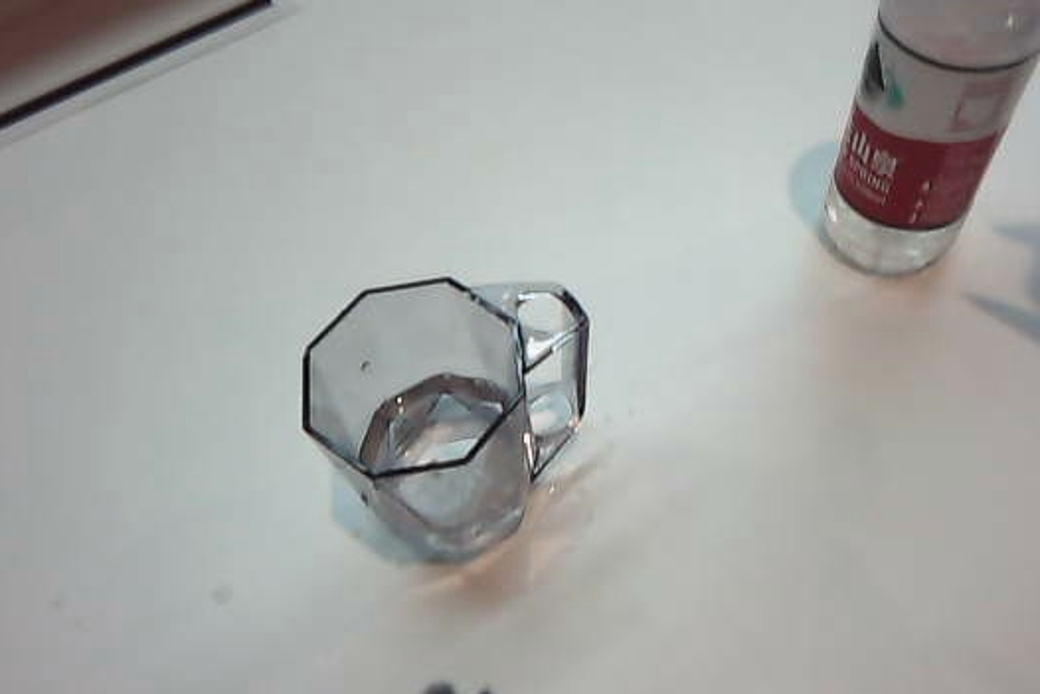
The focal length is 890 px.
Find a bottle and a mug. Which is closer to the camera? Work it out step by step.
Bottle: pixel (940, 109), depth ≈ 35.0 cm
Mug: pixel (439, 412), depth ≈ 39.6 cm
Depths: 35.0 < 39.6
Answer: bottle
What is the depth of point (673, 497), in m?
0.39
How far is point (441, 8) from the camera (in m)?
0.56
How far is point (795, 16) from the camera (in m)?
0.54
